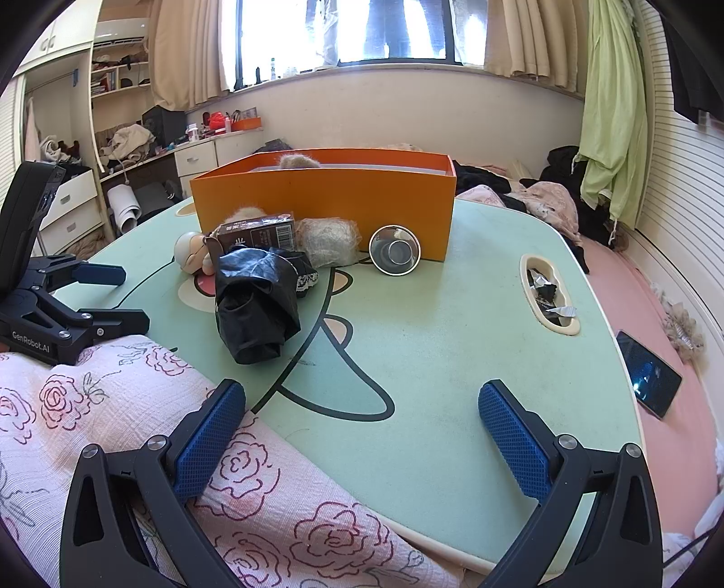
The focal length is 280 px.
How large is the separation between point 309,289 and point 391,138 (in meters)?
1.365

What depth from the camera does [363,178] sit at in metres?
0.187

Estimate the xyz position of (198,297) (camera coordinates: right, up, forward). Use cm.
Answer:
(-12.0, 0.5, 18.2)

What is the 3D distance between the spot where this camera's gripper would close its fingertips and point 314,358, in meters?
0.029

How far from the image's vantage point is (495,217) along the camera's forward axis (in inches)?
11.84

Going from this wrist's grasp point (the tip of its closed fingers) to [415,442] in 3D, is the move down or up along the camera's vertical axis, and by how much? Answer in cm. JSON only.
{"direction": "down", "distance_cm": 2.0}

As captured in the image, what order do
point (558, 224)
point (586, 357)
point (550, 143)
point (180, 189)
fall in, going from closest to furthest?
point (586, 357) < point (558, 224) < point (550, 143) < point (180, 189)

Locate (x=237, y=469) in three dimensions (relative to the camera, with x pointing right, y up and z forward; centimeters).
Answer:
(-4.3, -5.7, 7.8)

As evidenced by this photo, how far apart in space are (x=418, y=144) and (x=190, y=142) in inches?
49.65

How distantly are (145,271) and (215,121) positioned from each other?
1497mm

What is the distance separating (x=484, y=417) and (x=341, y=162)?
297 mm

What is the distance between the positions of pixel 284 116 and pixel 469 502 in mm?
1757

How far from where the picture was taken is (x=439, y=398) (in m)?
0.121

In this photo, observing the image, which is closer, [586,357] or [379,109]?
[586,357]

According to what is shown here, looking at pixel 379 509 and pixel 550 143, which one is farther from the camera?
pixel 550 143

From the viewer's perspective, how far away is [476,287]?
0.188 m

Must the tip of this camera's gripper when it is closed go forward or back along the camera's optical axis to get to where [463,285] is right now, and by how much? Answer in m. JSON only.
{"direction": "forward", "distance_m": 0.062}

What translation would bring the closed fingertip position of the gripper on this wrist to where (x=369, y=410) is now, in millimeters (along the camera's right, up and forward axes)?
(2, -10, -11)

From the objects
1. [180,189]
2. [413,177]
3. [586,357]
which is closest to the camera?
[586,357]

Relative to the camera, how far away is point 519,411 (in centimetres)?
8.0

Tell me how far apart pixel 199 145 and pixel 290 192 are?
1460 mm

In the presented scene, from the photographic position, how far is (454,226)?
0.272 m

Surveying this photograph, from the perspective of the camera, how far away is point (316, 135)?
1.340 metres

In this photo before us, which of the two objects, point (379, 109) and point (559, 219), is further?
point (379, 109)

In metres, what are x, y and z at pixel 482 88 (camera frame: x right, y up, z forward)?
(0.576, 1.027, 0.944)

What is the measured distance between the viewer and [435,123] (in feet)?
3.719

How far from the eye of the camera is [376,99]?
3.744ft
